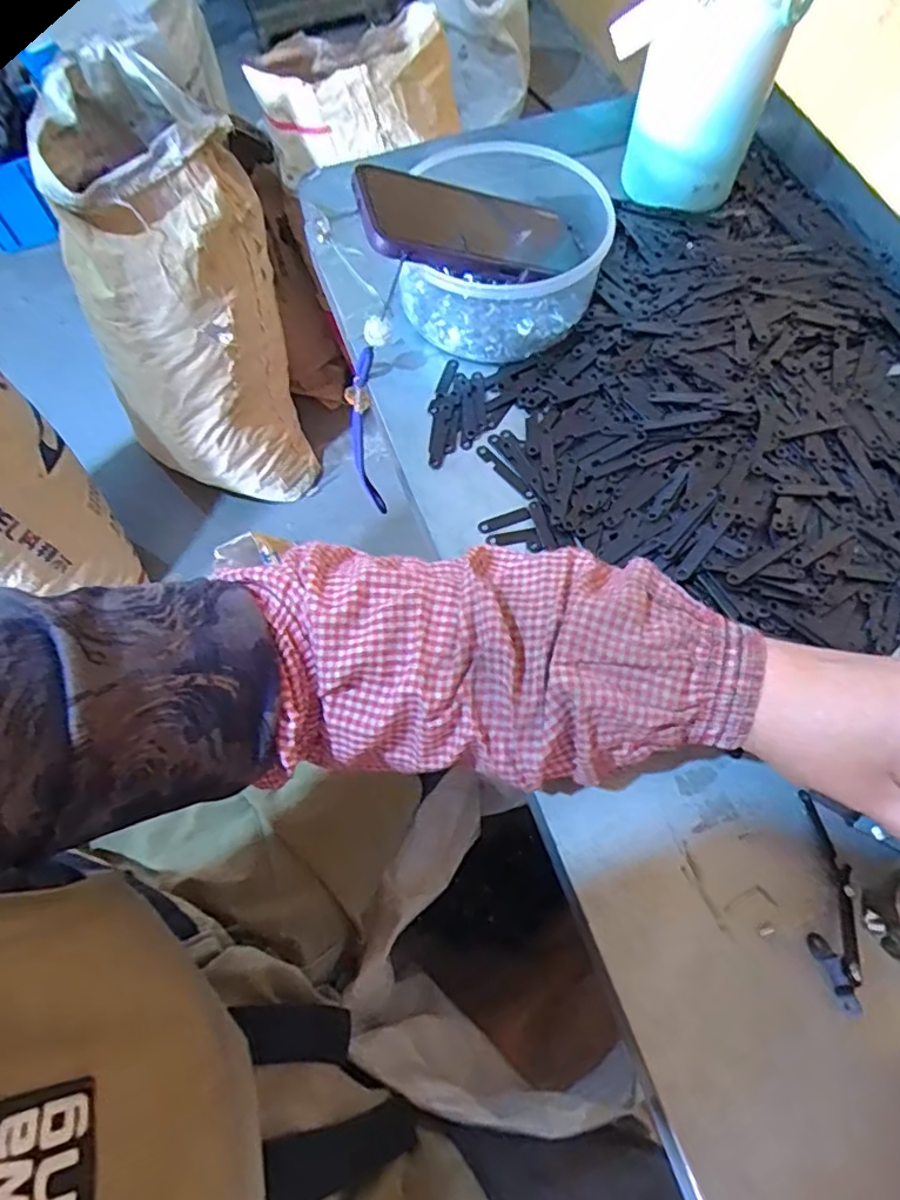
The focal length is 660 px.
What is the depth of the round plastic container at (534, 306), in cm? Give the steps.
Edge pixels: (506, 140), (506, 364)
Physical size ~ 16.1 cm
Size in pixels = 364 - 140 = 224 px
Distance = focal length * physical size / size in pixels = 660 * 16.1 / 224 = 47.4 cm
